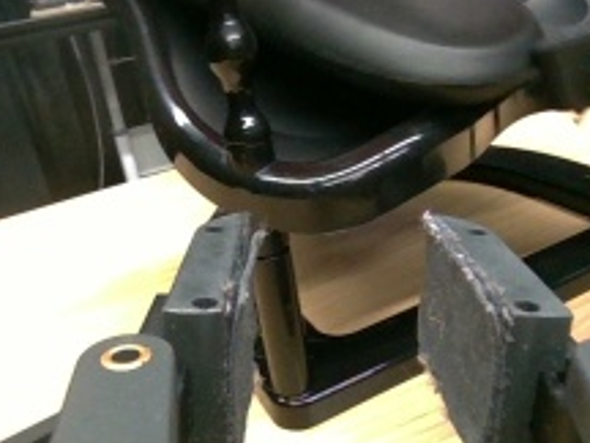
<question>Need the closer of point (17, 181) and point (269, 151) to the camera.</question>
<answer>point (269, 151)</answer>
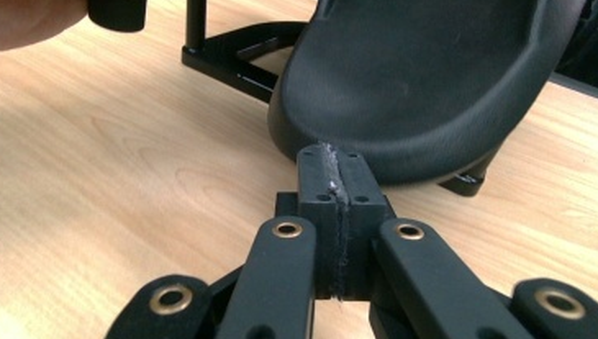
<question>Need the closer of point (97, 253) and point (158, 126) to the camera.</question>
<answer>point (97, 253)</answer>
